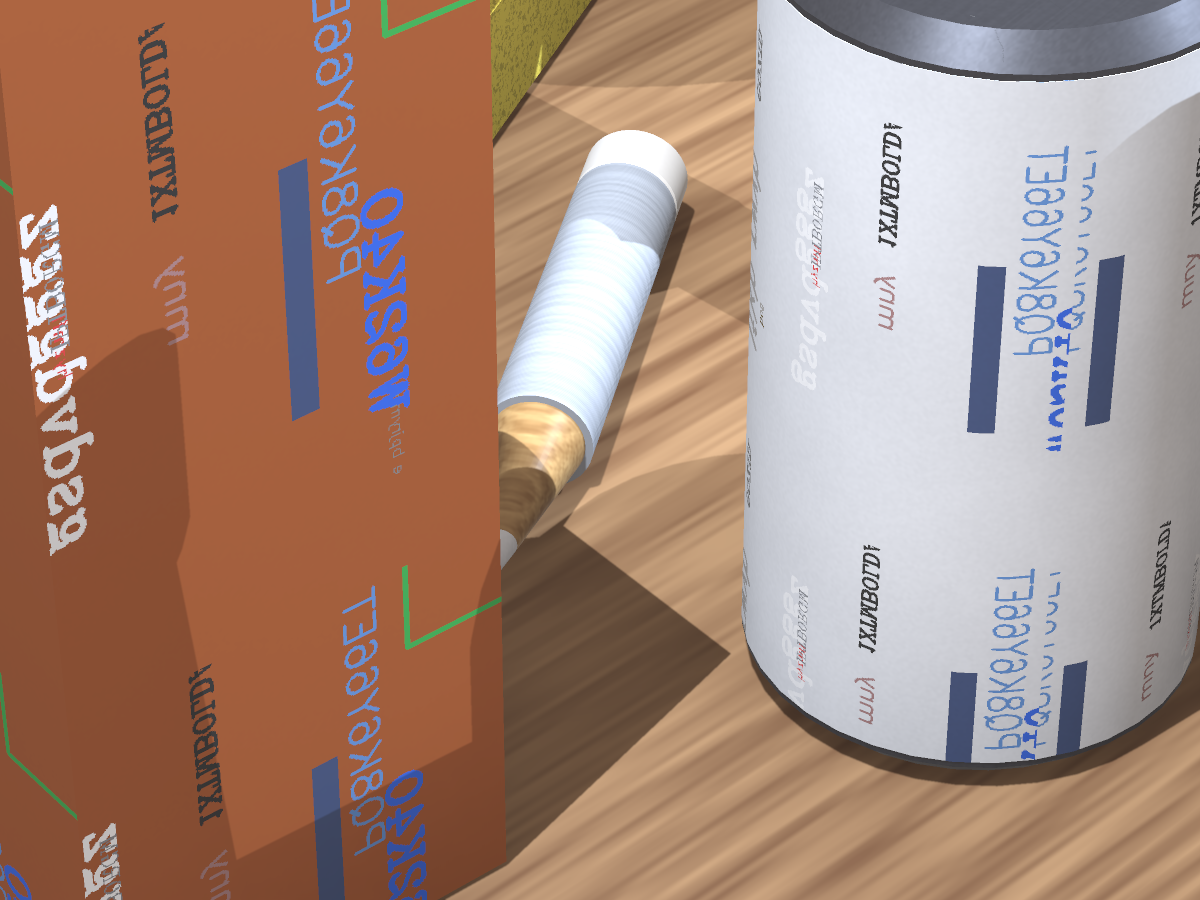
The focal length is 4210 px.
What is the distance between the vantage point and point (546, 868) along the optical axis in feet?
1.892

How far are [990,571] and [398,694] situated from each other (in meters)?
0.083

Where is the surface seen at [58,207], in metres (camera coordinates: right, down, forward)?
(-0.060, -0.027, 0.464)

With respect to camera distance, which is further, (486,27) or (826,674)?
(826,674)

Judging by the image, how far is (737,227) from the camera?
0.700 metres

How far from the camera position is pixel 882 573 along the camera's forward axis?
57.0cm

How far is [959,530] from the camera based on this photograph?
0.562 meters

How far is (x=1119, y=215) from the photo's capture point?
53.3cm

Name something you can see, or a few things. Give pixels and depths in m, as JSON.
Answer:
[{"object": "marker", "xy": [582, 323], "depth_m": 0.649}]

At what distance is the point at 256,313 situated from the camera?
1.616ft

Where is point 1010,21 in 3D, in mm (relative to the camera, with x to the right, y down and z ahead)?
(51, -53, 520)

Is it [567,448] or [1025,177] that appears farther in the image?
[567,448]

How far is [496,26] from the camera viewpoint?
707 mm

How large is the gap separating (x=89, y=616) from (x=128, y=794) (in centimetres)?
3.0

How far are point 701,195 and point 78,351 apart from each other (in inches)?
9.64

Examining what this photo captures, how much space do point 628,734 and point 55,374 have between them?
147 mm

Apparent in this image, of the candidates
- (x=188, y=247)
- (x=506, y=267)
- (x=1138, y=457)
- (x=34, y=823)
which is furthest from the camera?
(x=506, y=267)

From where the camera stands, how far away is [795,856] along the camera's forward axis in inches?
22.77
